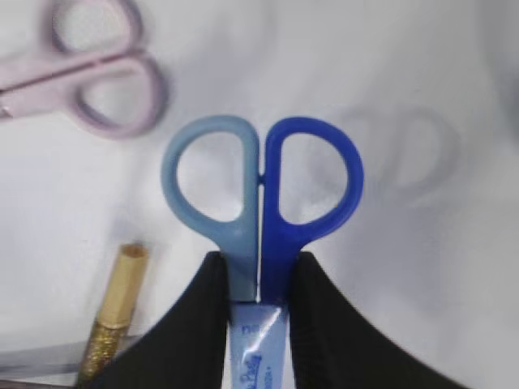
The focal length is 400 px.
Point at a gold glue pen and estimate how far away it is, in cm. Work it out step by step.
Location: (114, 316)
Edge pixels: (100, 310), (130, 321)
Span in pixels = √((130 − 100)² + (321 − 310)²) = 32 px
Physical span ≈ 1.3 cm
Depth = focal length × physical span / span in pixels = 400 × 1.3 / 32 = 16.2 cm
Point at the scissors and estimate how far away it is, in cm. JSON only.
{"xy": [42, 81], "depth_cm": 14.1}
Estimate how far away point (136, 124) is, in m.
0.146
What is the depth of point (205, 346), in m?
0.073
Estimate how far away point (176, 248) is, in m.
0.162
